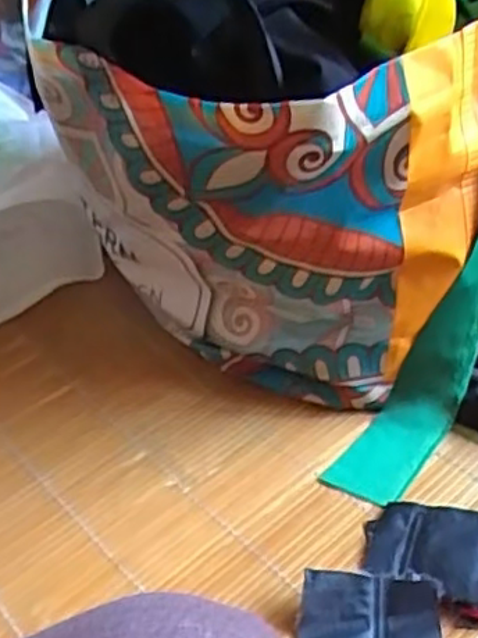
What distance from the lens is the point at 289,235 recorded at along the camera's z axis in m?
0.445

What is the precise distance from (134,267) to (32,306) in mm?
116

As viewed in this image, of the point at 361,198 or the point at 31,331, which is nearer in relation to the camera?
the point at 361,198

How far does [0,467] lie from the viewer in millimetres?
516

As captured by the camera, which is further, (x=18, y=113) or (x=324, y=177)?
(x=18, y=113)

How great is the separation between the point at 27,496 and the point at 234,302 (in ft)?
0.595

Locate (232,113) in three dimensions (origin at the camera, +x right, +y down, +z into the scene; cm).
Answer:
(-0.3, -9.6, 38.1)

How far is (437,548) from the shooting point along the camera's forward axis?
43.7cm

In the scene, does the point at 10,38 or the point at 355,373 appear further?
the point at 10,38

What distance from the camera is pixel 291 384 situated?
55.3 centimetres

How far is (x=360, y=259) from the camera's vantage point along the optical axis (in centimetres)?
46.2

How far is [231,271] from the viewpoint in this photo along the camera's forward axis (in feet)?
1.585

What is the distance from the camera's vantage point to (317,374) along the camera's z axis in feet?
1.728

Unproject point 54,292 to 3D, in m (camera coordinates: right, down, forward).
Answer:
(-0.144, -0.020, 0.636)

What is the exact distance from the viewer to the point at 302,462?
1.679ft

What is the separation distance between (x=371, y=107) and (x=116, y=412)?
0.275 meters

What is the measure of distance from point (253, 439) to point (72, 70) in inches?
10.00

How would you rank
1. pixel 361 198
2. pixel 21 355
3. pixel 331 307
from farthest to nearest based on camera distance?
pixel 21 355 → pixel 331 307 → pixel 361 198

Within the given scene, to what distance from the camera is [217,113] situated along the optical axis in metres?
0.382

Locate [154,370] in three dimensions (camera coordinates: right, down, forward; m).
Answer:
(-0.061, 0.038, 0.580)

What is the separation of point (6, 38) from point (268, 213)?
0.527 meters

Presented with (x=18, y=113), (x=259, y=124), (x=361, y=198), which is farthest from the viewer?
(x=18, y=113)

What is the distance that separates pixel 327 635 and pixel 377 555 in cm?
5.8
